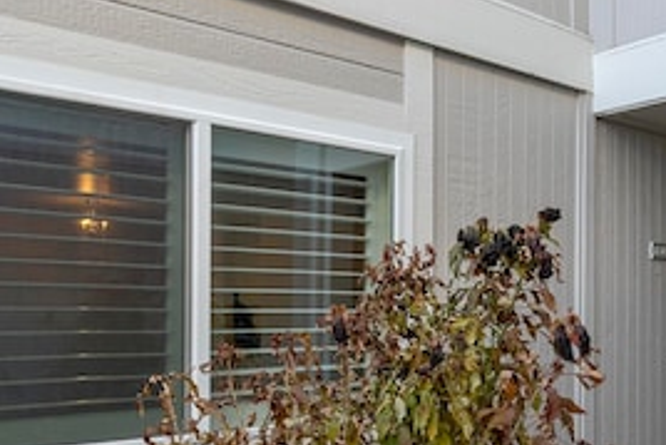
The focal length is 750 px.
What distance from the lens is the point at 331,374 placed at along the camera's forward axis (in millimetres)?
2842

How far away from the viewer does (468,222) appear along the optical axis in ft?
11.9

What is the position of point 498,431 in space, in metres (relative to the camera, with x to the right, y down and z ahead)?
(0.40, 0.51, 1.75)

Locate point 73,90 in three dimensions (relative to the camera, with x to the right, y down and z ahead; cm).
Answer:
(-82, -41, 275)

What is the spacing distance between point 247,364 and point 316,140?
96 centimetres

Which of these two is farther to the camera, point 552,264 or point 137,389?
point 137,389

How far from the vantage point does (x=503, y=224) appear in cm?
372

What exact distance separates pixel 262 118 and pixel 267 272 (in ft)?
1.97

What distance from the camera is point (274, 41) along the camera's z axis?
3.19 meters

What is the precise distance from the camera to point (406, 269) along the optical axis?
2000 millimetres

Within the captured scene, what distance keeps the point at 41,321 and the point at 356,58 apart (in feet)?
5.39

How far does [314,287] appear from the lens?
3.21 m

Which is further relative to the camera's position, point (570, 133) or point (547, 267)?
point (570, 133)

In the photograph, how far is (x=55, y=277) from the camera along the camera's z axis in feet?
8.85

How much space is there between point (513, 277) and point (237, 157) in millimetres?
1483

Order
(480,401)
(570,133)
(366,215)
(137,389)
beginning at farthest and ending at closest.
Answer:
(570,133) > (366,215) > (137,389) > (480,401)

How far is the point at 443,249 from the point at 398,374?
5.73 ft

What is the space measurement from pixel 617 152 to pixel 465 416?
122 inches

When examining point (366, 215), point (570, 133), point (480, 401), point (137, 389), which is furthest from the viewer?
point (570, 133)

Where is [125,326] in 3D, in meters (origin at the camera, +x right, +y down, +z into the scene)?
(-0.70, 0.38, 2.79)

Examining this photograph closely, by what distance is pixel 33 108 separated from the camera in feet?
8.95

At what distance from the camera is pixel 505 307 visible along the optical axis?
1.82m

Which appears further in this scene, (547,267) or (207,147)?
(207,147)
